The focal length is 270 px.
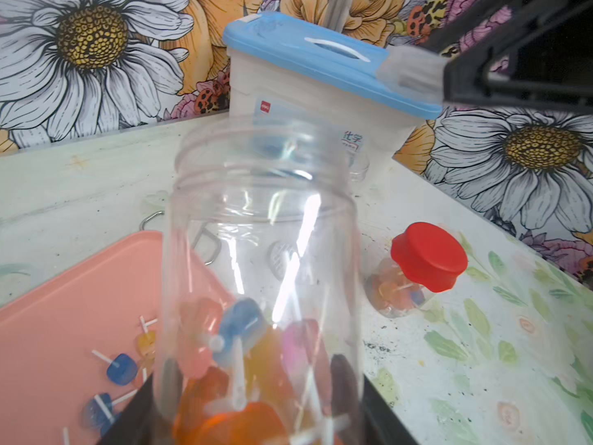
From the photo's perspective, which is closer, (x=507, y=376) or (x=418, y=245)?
(x=418, y=245)

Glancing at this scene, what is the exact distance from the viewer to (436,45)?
0.17 m

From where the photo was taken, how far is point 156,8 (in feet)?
1.37

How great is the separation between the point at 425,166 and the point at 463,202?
0.373ft

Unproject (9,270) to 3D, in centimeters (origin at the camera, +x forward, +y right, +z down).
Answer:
(24.7, -29.7, 4.7)

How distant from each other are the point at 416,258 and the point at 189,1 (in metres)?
0.52

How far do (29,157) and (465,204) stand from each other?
2.793 ft

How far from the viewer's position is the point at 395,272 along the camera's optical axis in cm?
33.0

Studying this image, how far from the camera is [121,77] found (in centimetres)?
43.4

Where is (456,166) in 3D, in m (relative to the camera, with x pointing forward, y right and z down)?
(0.688, 0.359, -0.120)

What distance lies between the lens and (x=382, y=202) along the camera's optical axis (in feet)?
1.78

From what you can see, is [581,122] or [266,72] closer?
[266,72]

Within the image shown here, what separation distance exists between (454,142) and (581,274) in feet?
1.09

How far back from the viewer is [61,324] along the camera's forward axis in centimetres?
23.1

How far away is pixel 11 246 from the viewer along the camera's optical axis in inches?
10.36

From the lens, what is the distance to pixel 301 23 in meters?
0.54

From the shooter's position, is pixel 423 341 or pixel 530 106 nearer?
pixel 530 106
